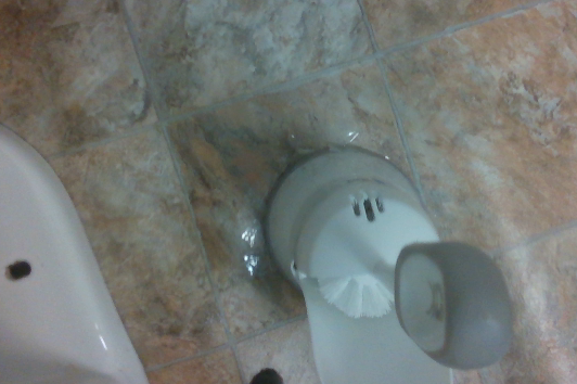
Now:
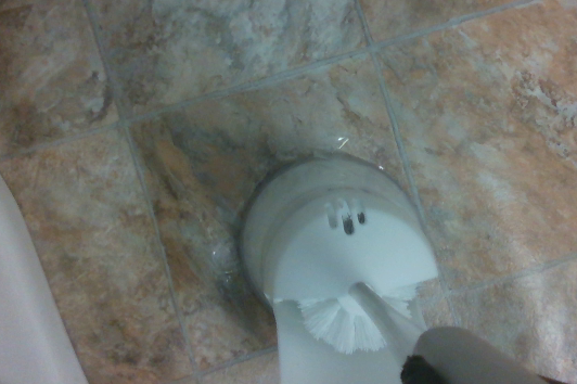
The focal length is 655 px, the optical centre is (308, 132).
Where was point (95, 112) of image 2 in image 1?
[137, 114]
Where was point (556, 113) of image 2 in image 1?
[538, 107]
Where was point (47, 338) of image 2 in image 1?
[101, 312]
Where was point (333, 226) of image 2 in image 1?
[357, 214]
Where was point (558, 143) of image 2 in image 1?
[539, 133]
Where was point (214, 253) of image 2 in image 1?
[243, 235]
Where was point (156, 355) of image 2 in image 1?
[196, 327]
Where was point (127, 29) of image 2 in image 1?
[163, 41]
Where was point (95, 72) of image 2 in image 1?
[136, 79]
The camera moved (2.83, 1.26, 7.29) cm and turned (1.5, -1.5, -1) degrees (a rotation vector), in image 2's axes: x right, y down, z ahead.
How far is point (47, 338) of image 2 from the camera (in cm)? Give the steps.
In image 1: (101, 312)
Lens distortion: small
Without the rotation = (101, 312) rotated by (-1.5, 1.5, 1) degrees = (115, 326)
Shift in x = 115 - 47 = 68 px
Pixels from centre = 115 - 308 = -193 px
Depth = (focal length × move right - pixels from centre × move ahead) / shift = (655 × 2.83 - (-193) × 7.29) / 68 = (1853.65 - (-1406.97)) / 68 = 3260.62 / 68 = 48.0 cm
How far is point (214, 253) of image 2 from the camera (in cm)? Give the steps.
In image 1: (243, 235)
Lens distortion: small
Without the rotation = (243, 235) rotated by (-1.5, 1.5, 1) degrees = (258, 251)
Shift in x = 258 - 214 = 44 px
Pixels from centre = 258 - 308 = -50 px
Depth = (focal length × move right - pixels from centre × move ahead) / shift = (655 × 2.83 - (-50) × 7.29) / 44 = (1853.65 - (-364.5)) / 44 = 2218.15 / 44 = 50.4 cm
